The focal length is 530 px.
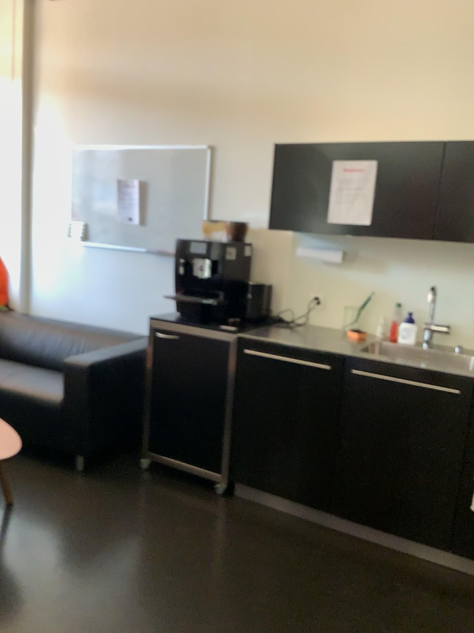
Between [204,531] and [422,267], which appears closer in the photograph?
[204,531]

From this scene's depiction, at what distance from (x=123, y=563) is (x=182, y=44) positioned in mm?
2980

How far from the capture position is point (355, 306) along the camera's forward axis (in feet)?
9.94

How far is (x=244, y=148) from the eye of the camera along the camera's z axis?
3.25m

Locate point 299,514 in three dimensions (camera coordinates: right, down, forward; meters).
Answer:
(0.31, 1.00, 2.69)

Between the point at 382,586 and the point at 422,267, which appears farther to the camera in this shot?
the point at 422,267

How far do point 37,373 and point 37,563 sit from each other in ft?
4.41

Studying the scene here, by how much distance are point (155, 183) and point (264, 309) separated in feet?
3.78

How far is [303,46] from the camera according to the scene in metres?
3.01

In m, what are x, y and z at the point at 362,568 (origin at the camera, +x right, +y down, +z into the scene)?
(0.54, 1.10, 2.32)

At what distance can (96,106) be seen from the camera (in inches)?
148

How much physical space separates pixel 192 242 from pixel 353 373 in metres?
1.26

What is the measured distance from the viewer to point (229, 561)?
7.56ft

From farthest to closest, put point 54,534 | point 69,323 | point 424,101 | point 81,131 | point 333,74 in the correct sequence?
point 69,323 → point 81,131 → point 333,74 → point 424,101 → point 54,534

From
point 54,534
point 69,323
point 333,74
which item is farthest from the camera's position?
point 69,323

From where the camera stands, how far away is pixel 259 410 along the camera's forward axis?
2.70 metres

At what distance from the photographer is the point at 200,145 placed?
3.39 meters

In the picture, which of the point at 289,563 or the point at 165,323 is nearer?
the point at 289,563

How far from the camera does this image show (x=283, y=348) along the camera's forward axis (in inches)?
102

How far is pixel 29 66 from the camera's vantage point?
13.2 feet

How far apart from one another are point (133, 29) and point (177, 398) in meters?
2.45

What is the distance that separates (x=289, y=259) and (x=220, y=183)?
0.67m

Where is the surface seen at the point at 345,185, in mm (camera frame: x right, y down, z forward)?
(526, -631, 2613)
